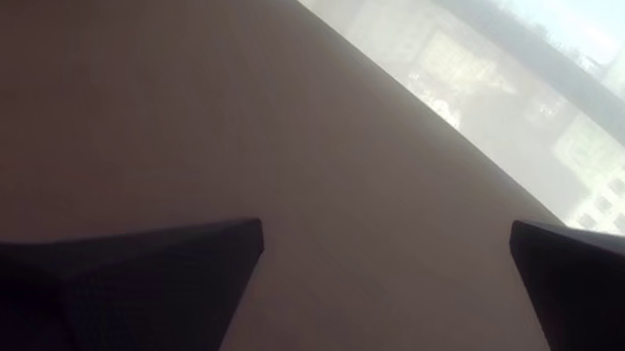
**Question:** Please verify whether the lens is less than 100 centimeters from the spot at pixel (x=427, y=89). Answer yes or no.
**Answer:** yes

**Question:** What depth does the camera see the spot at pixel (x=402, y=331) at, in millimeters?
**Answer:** 241 millimeters, roughly.

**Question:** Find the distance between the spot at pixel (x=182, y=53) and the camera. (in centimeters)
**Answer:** Somewhere near 38.8 centimeters.

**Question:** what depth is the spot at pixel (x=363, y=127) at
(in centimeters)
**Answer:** 43.9 centimeters, roughly.

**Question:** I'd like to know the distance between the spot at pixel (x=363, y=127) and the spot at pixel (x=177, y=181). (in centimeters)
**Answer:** 23.8 centimeters or so.

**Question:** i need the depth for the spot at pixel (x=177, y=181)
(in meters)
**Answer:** It's about 0.261 meters away.

